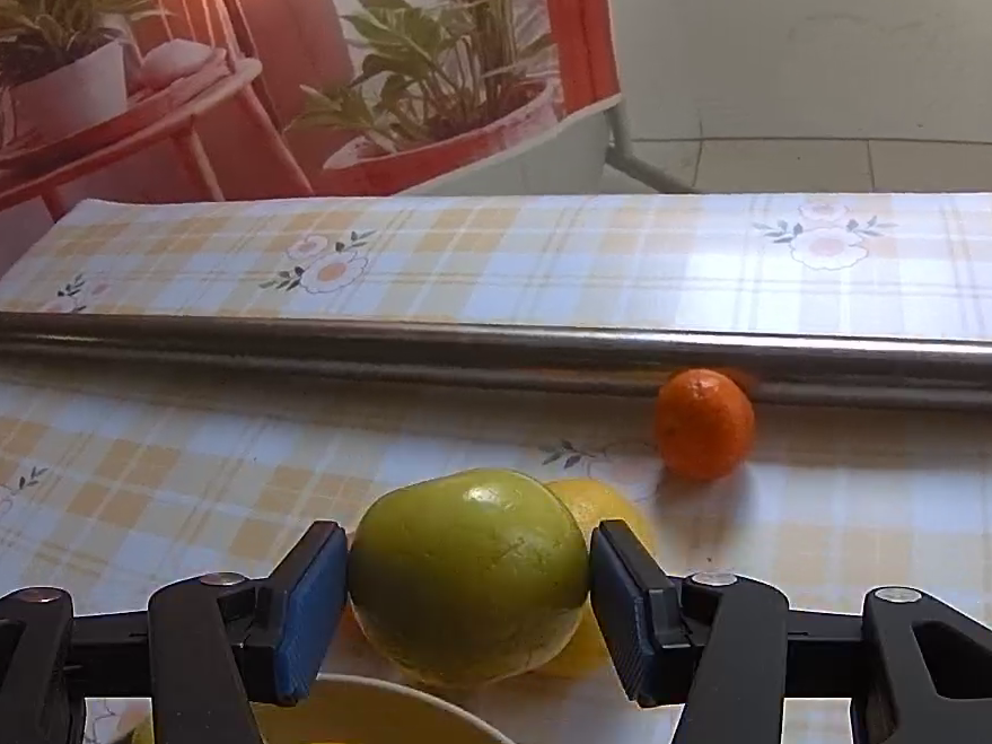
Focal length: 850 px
the metal pole at (x=510, y=357) depth value: 0.353 metres
the small orange at (x=705, y=413)_width: 0.036 metres
the green apple observed depth: 0.127 metres
